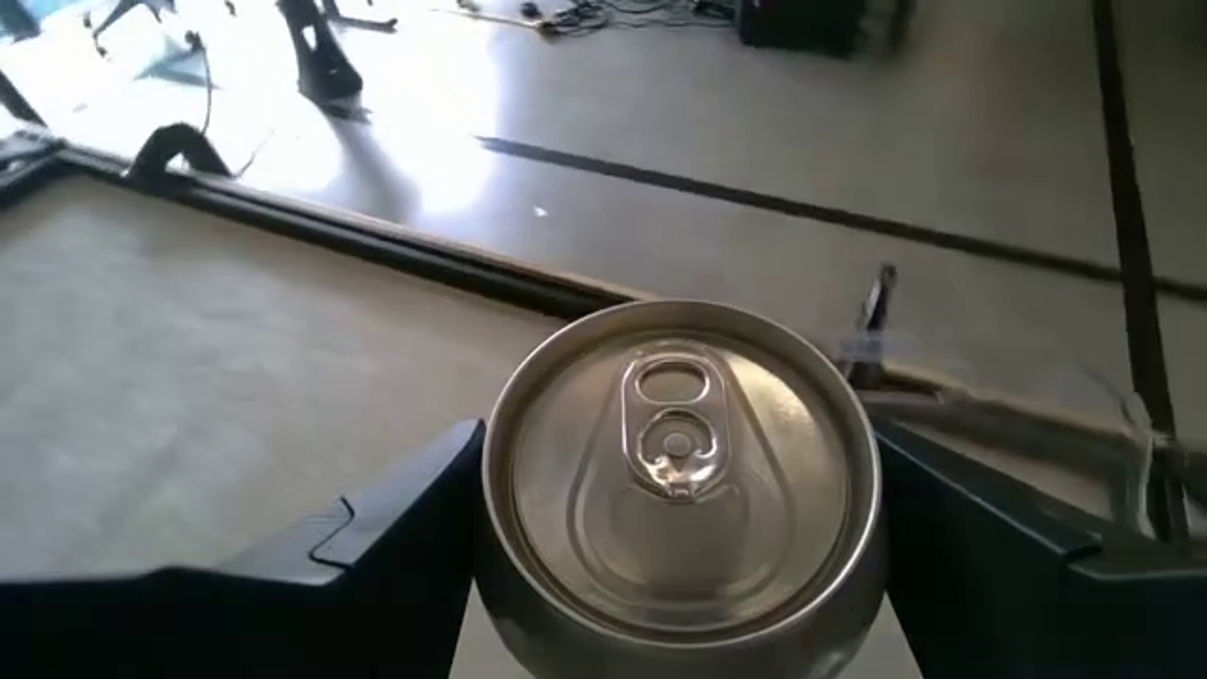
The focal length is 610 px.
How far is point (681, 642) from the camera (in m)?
0.08
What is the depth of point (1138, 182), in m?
1.67
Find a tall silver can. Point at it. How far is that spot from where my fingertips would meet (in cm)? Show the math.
Where the fingertips would meet: at (671, 445), depth: about 10.9 cm
Tall silver can: at (681, 557), depth: about 8.6 cm
Ahead = object depth - fingertip depth = 8.6 - 10.9 = -2.3 cm
Right of the fingertips: about -0.1 cm
Down from the fingertips: about 1.2 cm
Total distance = sqrt(ahead^2 + right^2 + down^2) = sqrt((-2.3)^2 + (-0.1)^2 + 1.2^2) = 2.6 cm
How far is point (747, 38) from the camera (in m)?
2.28
